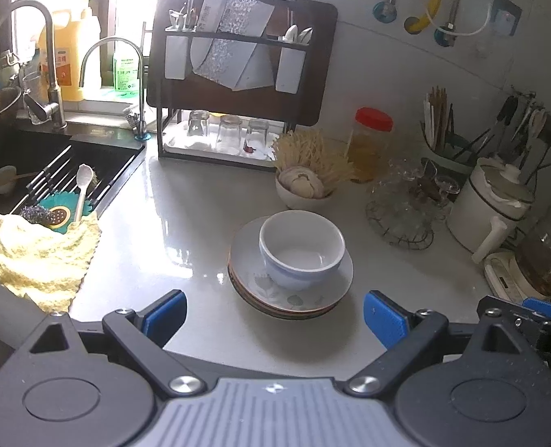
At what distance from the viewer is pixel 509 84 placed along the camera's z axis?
1.908ft

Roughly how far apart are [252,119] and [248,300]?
0.434 m

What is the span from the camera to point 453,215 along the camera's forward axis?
65.5cm

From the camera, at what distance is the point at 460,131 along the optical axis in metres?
0.696

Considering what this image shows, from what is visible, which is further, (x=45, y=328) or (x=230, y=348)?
(x=230, y=348)

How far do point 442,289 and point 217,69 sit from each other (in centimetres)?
61.5

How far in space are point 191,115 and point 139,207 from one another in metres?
0.266

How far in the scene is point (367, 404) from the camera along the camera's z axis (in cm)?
5.2

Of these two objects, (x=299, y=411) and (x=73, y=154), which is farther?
(x=73, y=154)

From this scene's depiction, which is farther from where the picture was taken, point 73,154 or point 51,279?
point 73,154

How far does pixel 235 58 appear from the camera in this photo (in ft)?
1.717

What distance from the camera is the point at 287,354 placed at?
387 mm

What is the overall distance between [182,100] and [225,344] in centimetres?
52.8

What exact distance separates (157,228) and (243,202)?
6.99 inches

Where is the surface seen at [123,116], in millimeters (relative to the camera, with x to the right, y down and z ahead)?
(-447, -316, 781)

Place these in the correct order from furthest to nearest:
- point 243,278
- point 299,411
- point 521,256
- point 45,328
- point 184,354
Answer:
point 521,256 > point 243,278 > point 184,354 > point 45,328 > point 299,411

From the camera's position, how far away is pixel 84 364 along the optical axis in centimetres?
5.8

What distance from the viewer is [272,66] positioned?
54.5cm

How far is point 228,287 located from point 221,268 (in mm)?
36

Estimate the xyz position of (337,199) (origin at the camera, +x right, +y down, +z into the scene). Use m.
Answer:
(0.136, -0.054, 0.666)

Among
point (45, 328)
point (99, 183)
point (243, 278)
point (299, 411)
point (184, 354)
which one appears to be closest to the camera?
point (299, 411)

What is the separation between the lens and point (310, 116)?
0.676m

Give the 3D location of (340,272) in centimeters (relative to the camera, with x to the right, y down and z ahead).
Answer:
(9.7, 7.3, 44.4)
